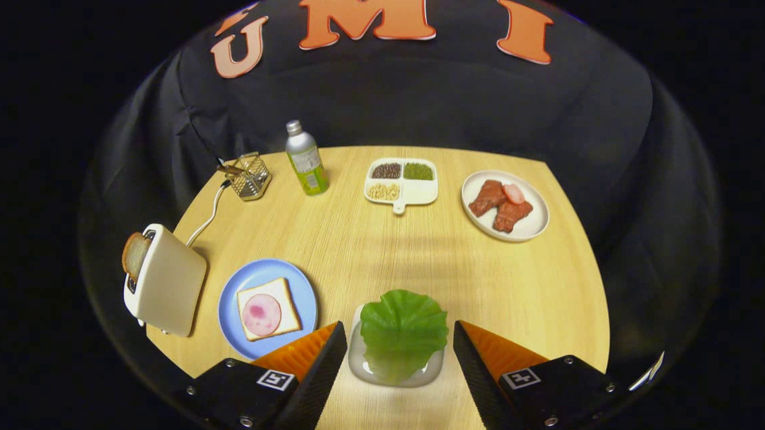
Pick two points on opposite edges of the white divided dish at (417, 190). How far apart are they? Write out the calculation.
Actual span ≈ 16.2 cm
Opposite edges: (363, 186), (438, 186)
Span in the image = 438 - 363 = 75 px
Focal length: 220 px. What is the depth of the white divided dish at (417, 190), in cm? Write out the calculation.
Depth = focal length * actual span / span in the image = 220 * 16.2 / 75 = 47.5 cm
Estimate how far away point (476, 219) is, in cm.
39.1
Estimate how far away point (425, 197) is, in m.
0.444
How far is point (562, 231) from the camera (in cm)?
39.7
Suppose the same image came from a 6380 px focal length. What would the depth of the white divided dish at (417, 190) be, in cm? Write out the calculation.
Depth = focal length * actual span / span in the image = 6380 * 16.2 / 75 = 1378.1 cm
